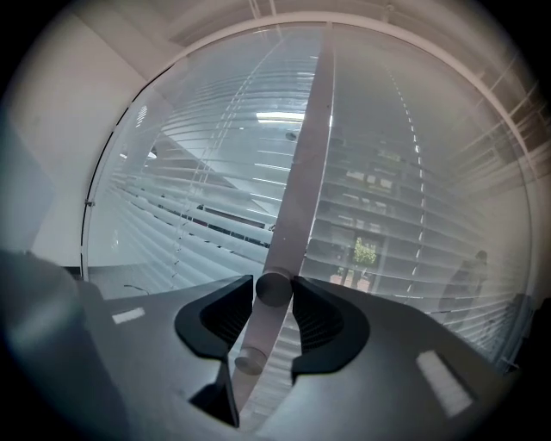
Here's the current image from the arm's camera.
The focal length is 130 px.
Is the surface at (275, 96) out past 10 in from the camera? Nope
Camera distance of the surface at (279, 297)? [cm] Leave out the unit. 9.4
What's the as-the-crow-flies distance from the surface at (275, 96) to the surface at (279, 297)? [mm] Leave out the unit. 260
